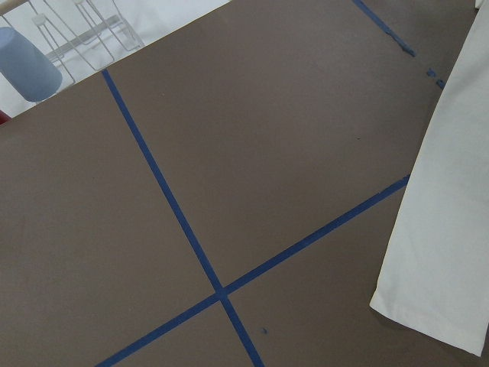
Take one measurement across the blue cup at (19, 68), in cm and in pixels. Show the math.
Actual size ≈ 7.3 cm
Edge pixels: (8, 80), (38, 49)
Size in the image = √((38 - 8)² + (80 - 49)²) = 43 px
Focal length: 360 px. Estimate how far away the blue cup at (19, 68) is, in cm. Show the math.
Distance = focal length × actual size / size in the image = 360 × 7.3 / 43 = 61.1 cm
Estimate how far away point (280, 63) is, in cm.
53.5
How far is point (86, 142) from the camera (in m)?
0.526
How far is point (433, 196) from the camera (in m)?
0.438
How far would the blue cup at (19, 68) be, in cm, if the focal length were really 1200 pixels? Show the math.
Distance = focal length × actual size / size in the image = 1200 × 7.3 / 43 = 203.7 cm
